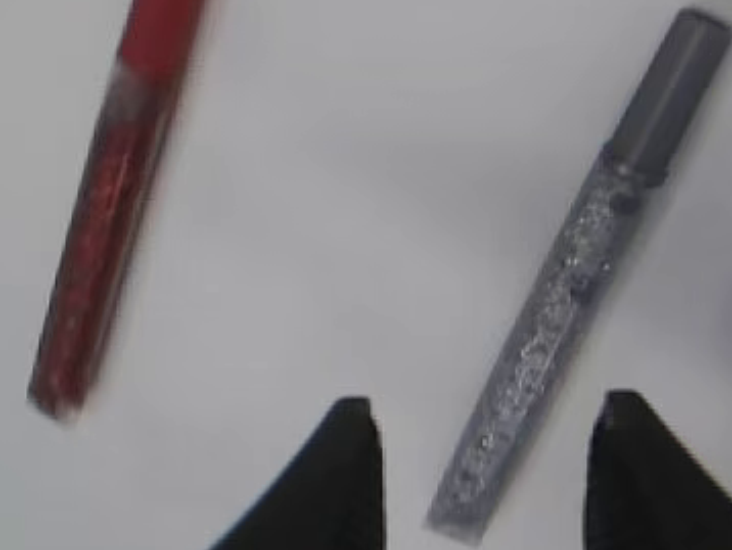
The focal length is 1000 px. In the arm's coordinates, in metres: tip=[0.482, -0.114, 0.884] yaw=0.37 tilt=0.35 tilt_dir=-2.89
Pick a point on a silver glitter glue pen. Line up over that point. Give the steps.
Silver glitter glue pen: at (585, 262)
Spot straight below the gripper: (616, 191)
Gap right in the picture ≈ -0.005 m
Gap up in the picture ≈ -0.015 m
Picture right, in the arm's axes = (cos(yaw), sin(yaw)) = (cos(0.37), sin(0.37)) = (0.932, 0.362)
Picture up, in the arm's axes = (-sin(yaw), cos(yaw)) = (-0.362, 0.932)
Move = gap right × picture right + gap up × picture up = -0.005 × (0.932, 0.362) + (-0.015) × (-0.362, 0.932) = (0.001, -0.016) m
Target = tip + move = (0.482, -0.114) + (0.001, -0.016) = (0.483, -0.130) m
Length of the move = √(0.001² + (-0.016)²) = 0.016 m
Lined up before moving (within 0.02 m)? 0.016 < 0.02, so yes
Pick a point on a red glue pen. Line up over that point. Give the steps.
Red glue pen: at (125, 162)
Spot straight below the gripper: (616, 191)
Gap right in the picture ≈ -0.111 m
Gap up in the picture ≈ -0.006 m, after correcting for the viewing angle (in raw pixels, the point is above the landing spot)
Picture right, in the arm's axes = (cos(yaw), sin(yaw)) = (cos(0.37), sin(0.37)) = (0.932, 0.362)
Picture up, in the arm's axes = (-sin(yaw), cos(yaw)) = (-0.362, 0.932)
Move = gap right × picture right + gap up × picture up = -0.111 × (0.932, 0.362) + (-0.006) × (-0.362, 0.932) = (-0.101, -0.046) m
Target = tip + move = (0.482, -0.114) + (-0.101, -0.046) = (0.381, -0.160) m
Length of the move = √((-0.101)² + (-0.046)²) = 0.111 m
Lined up before moving (within 0.02 m)? 0.111 ≥ 0.02, so no
